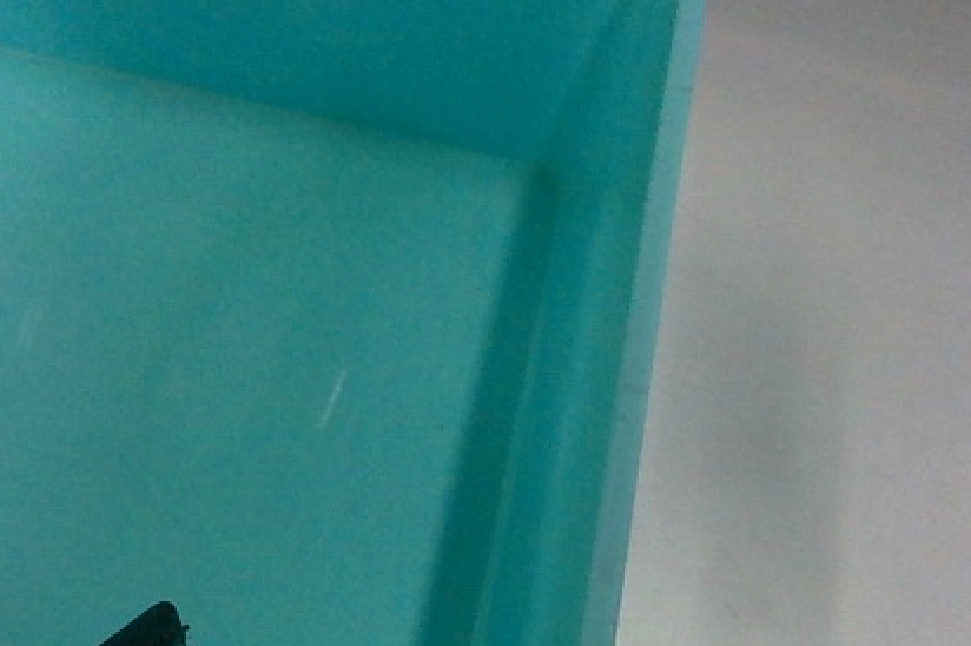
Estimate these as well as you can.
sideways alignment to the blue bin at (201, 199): 8.3 cm to the left
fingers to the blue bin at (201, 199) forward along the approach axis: 14.8 cm
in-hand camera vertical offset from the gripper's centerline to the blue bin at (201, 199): 0.3 cm up
